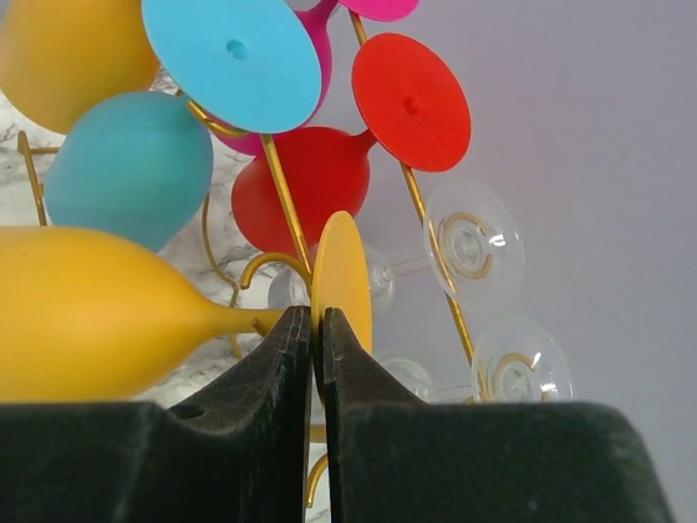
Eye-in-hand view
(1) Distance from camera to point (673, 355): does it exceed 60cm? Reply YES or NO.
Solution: NO
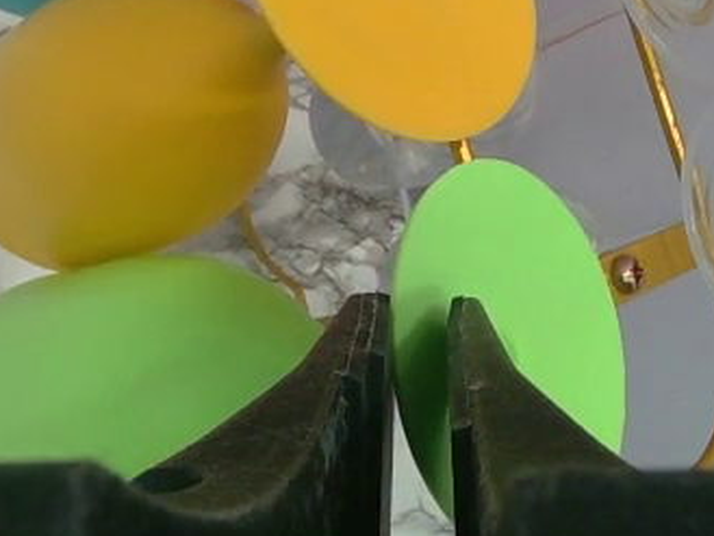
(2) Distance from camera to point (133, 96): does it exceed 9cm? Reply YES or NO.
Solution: YES
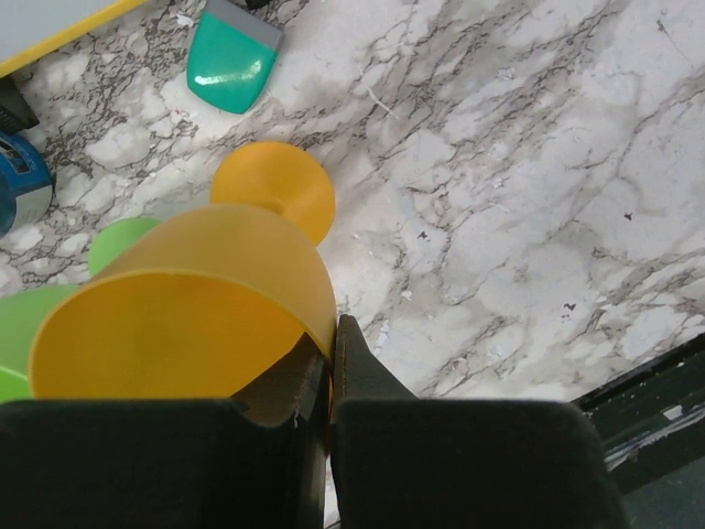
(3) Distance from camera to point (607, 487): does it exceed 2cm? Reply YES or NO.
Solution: YES
